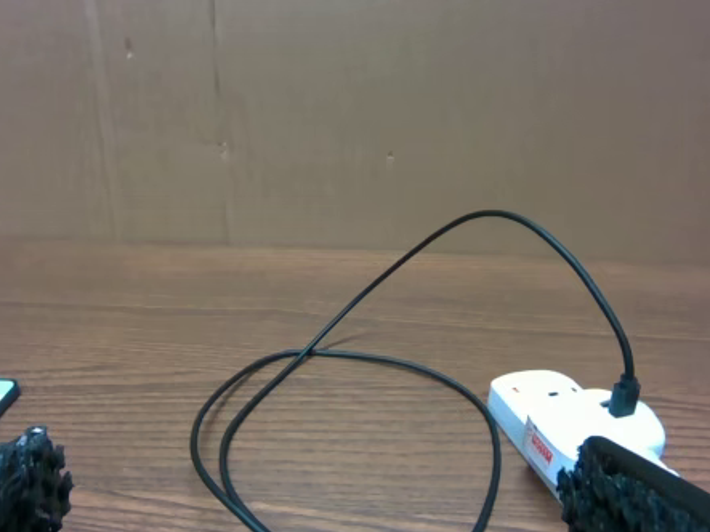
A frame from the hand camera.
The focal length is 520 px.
estimated depth of point (x=548, y=141): 583 millimeters
point (x=2, y=473) depth (from camera): 72 millimeters
distance from camera to point (x=194, y=399): 380 millimeters
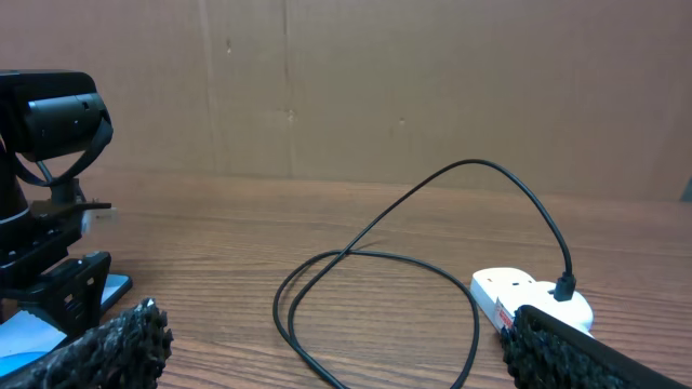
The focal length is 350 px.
estimated depth of point (x=187, y=16): 565 millimeters
point (x=264, y=149) depth (from camera): 638 millimeters
distance from camera to point (x=511, y=320): 282 millimeters
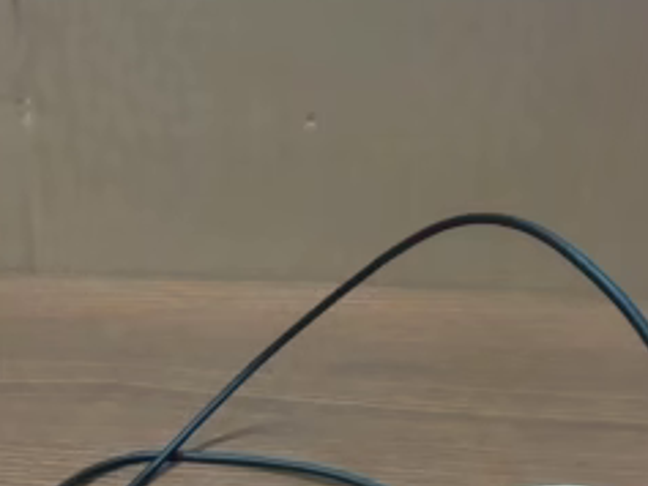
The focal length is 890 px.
estimated depth of point (x=477, y=162): 618 millimeters
point (x=403, y=116) depth (from camera): 606 millimeters
distance from camera to point (x=280, y=356): 533 millimeters
